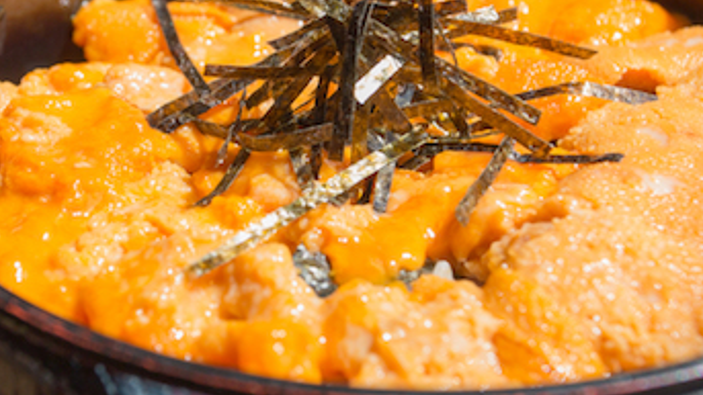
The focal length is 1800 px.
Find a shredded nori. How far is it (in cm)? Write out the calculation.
Position in the image: (365, 84)
Endpoints: (152, 125), (587, 48)
Size in the image = sqrt((587 - 152)**2 + (125 - 48)**2) = 442 px
True size ~ 6.5 cm
Depth = focal length * true size / size in the image = 1800 * 6.5 / 442 = 26.5 cm
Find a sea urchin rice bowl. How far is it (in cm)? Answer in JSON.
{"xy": [447, 240], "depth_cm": 24.3}
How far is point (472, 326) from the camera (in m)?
0.23
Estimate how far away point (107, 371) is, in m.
0.21
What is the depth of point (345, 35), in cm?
26.1
